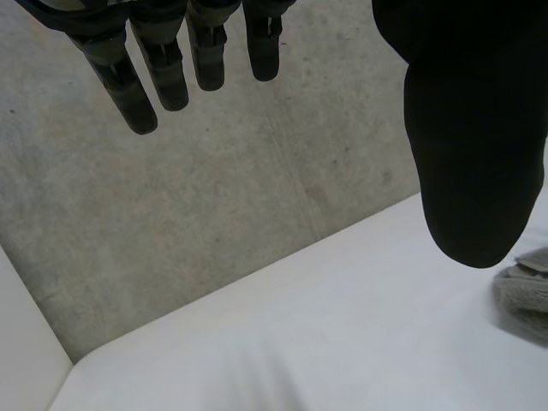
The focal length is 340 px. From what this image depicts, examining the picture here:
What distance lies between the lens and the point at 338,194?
76.8cm

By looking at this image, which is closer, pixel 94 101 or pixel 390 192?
pixel 94 101

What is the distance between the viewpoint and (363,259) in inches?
23.23

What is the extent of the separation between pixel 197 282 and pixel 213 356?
0.820ft

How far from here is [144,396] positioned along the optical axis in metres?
0.447

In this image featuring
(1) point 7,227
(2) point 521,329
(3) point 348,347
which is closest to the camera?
(2) point 521,329

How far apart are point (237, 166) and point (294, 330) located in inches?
14.44

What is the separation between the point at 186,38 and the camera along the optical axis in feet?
2.110

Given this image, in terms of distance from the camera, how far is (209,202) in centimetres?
69.6

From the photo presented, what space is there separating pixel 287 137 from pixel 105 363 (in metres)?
0.553

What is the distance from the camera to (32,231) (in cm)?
62.1

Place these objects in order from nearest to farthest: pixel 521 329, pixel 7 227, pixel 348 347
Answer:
1. pixel 521 329
2. pixel 348 347
3. pixel 7 227

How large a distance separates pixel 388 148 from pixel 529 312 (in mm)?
516

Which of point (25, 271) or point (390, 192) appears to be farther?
point (390, 192)

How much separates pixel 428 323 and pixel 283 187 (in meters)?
0.426

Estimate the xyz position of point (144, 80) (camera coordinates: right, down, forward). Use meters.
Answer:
(-0.247, -0.243, 0.633)

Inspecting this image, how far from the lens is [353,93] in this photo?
2.448 ft

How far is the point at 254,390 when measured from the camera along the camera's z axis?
0.379 meters

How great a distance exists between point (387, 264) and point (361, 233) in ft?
0.573

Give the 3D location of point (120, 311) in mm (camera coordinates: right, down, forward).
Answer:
(-313, 209, 677)

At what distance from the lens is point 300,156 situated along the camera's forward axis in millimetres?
733

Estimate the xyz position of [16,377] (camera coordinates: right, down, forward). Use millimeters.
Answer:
(-387, 253, 500)
